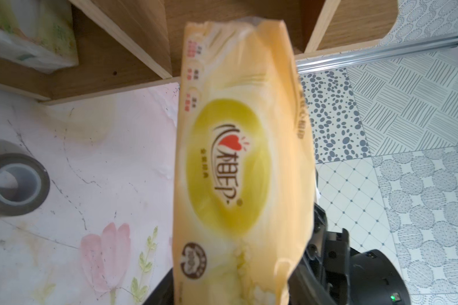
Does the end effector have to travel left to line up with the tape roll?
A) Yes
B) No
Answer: A
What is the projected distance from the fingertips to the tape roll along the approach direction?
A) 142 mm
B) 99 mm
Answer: B
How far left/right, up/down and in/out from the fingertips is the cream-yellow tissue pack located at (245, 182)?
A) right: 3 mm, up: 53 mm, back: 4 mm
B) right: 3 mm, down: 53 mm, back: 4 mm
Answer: A
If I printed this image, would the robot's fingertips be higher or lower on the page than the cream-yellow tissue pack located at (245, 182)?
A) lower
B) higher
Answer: A
